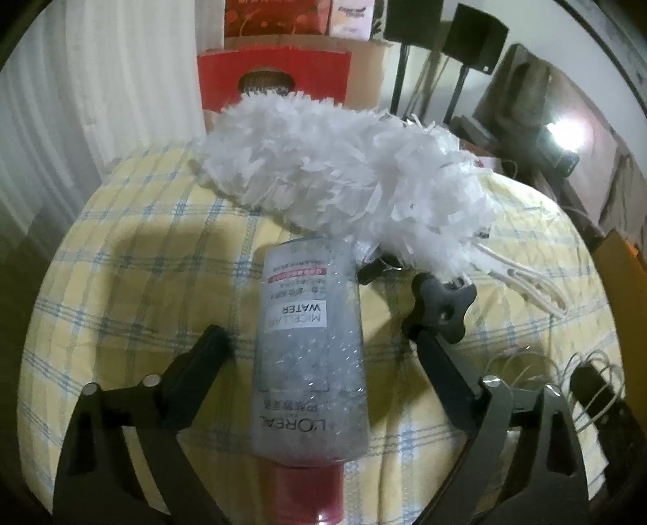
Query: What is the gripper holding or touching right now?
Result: The gripper does not appear to be holding anything.
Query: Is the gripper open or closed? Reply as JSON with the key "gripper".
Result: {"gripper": "open"}
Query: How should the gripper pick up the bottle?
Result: Grip gently around its middle.
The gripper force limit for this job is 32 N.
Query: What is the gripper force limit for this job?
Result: The gripper force limit is 32 N.
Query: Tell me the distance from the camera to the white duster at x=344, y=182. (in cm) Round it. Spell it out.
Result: Twelve centimetres.
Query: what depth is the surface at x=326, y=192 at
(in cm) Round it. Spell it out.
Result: Twelve centimetres.
